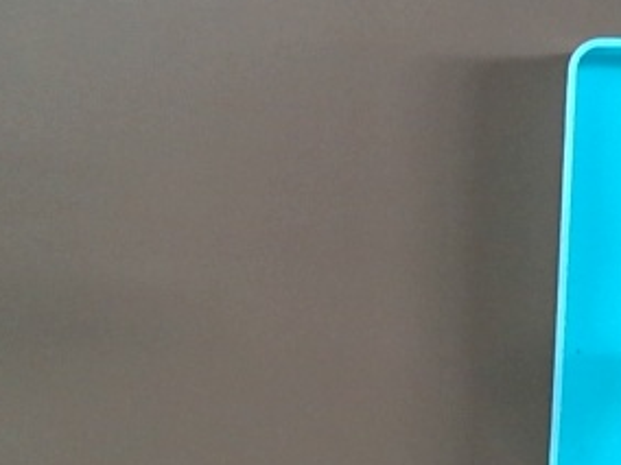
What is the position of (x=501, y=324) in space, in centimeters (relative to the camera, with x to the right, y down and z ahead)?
(12.1, 5.8, 52.7)

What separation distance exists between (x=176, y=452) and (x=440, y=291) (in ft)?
0.706

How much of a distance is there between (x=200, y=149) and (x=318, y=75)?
0.088 m

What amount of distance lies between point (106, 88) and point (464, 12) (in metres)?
0.225

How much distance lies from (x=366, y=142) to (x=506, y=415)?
199 mm

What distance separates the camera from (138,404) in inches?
23.29

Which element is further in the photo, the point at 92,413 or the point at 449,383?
the point at 92,413

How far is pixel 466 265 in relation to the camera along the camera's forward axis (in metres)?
0.523

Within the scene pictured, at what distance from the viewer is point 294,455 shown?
1.893 ft

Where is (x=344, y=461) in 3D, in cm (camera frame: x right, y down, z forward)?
(2.4, 15.4, 57.1)

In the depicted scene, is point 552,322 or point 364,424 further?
point 364,424

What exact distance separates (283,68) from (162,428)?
0.256 meters

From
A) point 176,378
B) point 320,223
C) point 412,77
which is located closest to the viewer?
point 412,77

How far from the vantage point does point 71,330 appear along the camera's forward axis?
58.8cm

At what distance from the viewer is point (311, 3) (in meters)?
0.507

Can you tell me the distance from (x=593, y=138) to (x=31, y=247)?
1.194 feet

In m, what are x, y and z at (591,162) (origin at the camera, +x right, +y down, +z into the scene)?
(0.167, -0.042, 0.486)

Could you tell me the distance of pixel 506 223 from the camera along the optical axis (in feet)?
1.679

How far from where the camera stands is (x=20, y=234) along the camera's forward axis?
22.82 inches

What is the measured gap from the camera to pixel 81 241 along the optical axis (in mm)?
572

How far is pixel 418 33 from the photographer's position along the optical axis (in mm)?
497

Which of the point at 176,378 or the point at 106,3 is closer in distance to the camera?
the point at 106,3

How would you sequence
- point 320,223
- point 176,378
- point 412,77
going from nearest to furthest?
1. point 412,77
2. point 320,223
3. point 176,378
